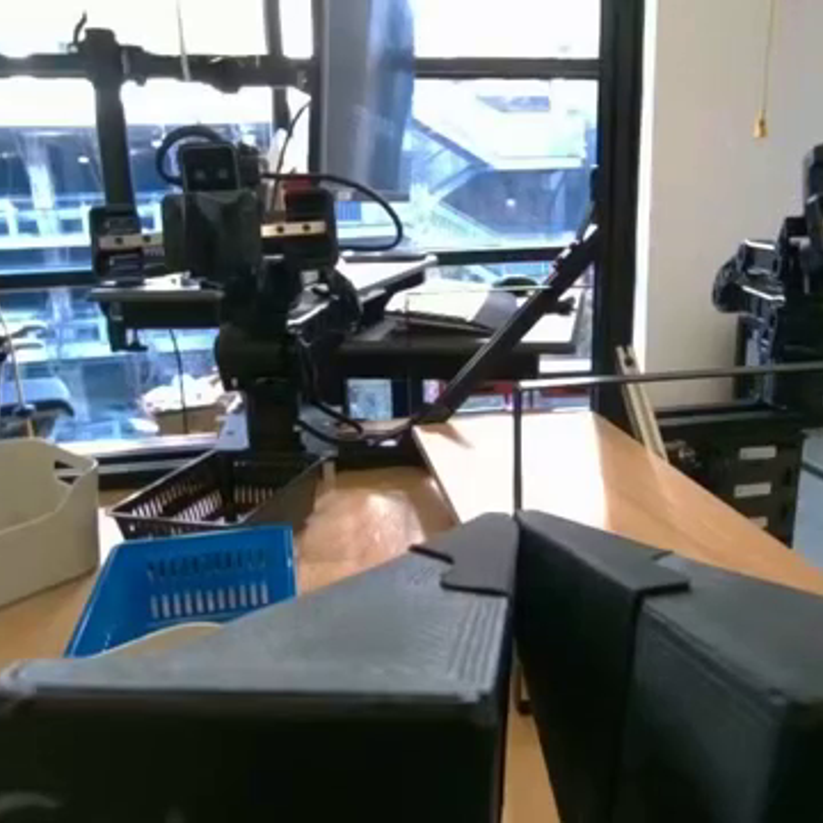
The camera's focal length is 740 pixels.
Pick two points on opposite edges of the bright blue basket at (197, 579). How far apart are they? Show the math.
Actual size ≈ 13.1 cm
Opposite edges: (88, 603), (292, 552)
Apparent size = √((292 − 88)² + (603 − 552)²) = 210 px
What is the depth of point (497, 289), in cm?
154.5
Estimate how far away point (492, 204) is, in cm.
292.8
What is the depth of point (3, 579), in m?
0.532
